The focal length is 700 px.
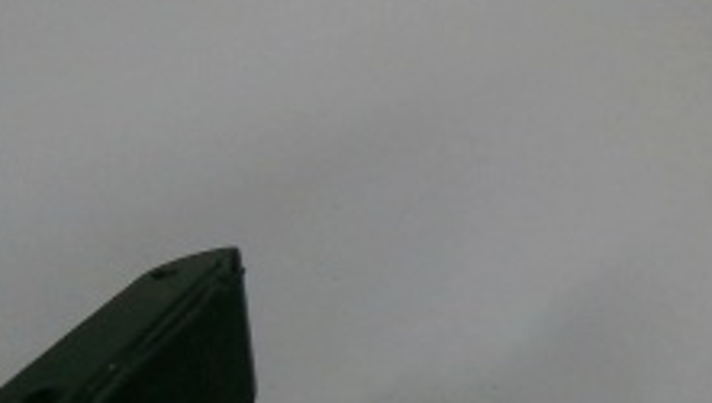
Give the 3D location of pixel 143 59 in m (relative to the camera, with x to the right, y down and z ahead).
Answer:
(-0.055, -0.037, 0.201)

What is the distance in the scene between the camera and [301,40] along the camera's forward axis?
0.206 metres

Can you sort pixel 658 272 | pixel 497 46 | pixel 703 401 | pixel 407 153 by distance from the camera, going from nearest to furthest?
pixel 703 401 → pixel 658 272 → pixel 407 153 → pixel 497 46

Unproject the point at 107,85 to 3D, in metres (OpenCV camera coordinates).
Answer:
(-0.062, -0.029, 0.194)

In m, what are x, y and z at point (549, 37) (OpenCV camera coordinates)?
(0.059, -0.050, 0.207)

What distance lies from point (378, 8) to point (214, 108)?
2.40 inches

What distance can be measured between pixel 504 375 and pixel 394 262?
0.036 m

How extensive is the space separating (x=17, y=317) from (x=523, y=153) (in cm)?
11.8

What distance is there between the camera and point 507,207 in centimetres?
16.6

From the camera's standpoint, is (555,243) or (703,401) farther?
(555,243)

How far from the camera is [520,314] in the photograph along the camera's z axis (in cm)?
14.8

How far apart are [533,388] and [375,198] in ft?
0.194

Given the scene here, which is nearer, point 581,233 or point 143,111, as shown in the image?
point 581,233

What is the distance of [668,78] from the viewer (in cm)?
19.5

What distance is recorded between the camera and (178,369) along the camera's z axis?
0.256 ft

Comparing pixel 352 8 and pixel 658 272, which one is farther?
pixel 352 8

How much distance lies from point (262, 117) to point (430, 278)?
64mm

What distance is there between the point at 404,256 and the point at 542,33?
92 mm

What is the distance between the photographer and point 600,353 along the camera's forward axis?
141 mm

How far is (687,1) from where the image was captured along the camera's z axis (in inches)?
8.61

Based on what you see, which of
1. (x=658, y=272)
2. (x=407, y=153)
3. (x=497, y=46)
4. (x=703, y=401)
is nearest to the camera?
(x=703, y=401)

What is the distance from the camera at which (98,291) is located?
15.5cm

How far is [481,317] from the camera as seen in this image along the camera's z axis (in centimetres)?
14.7
